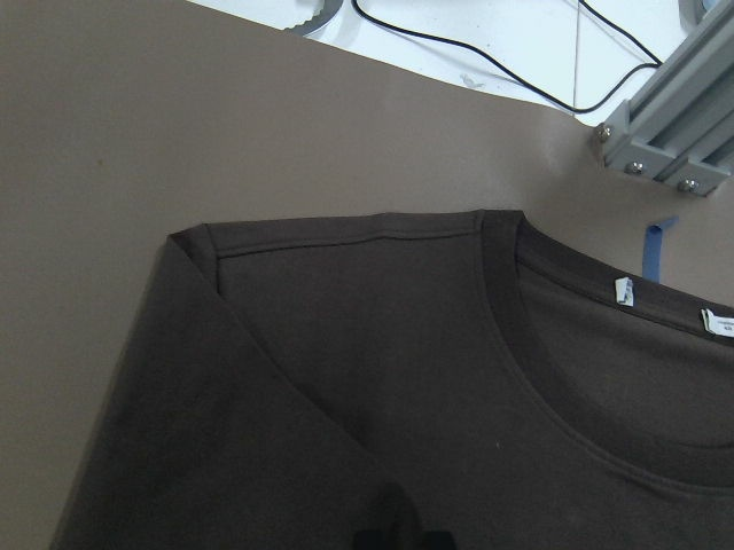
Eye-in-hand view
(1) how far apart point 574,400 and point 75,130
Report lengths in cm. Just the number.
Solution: 26.3
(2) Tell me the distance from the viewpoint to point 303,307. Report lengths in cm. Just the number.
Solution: 23.6
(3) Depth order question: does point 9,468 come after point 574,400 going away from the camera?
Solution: Nope.
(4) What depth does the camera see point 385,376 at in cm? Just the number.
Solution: 23.0
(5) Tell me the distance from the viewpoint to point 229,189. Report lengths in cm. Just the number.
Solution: 25.3
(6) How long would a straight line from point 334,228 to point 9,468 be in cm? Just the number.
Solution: 15.9
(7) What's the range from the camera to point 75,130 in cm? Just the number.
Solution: 25.0
